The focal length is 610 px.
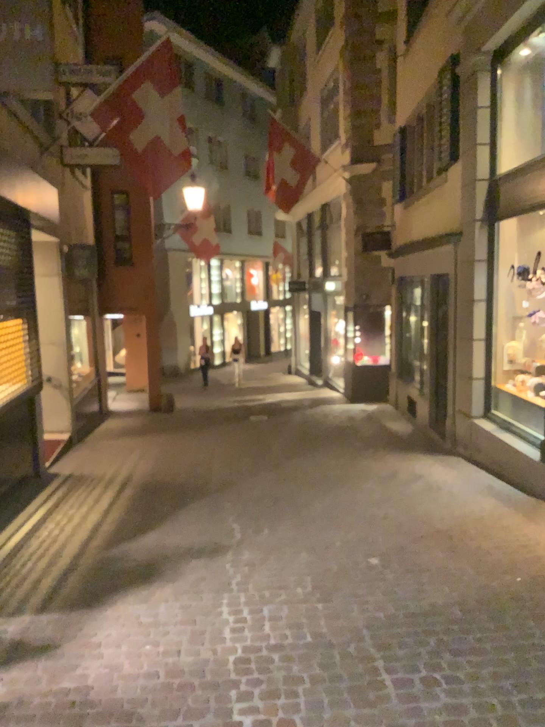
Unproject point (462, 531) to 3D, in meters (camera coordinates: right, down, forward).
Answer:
(1.48, 1.35, 4.72)

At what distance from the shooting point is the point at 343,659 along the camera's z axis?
2996 millimetres

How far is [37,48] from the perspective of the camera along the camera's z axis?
4.08m

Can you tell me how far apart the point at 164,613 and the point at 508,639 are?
186 cm

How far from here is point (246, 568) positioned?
415 centimetres

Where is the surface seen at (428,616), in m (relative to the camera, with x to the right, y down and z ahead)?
(0.87, 1.45, 3.39)

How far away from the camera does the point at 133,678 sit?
284 centimetres

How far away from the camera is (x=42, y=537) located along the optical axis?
479cm

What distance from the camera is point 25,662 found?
3.01 meters

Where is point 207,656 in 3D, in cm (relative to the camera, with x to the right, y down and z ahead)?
(-32, 149, 304)

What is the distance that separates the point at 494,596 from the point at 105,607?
2.29 m

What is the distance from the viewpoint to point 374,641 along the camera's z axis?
124 inches

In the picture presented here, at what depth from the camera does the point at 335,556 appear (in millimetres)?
4309

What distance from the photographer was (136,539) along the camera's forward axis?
4.71 metres
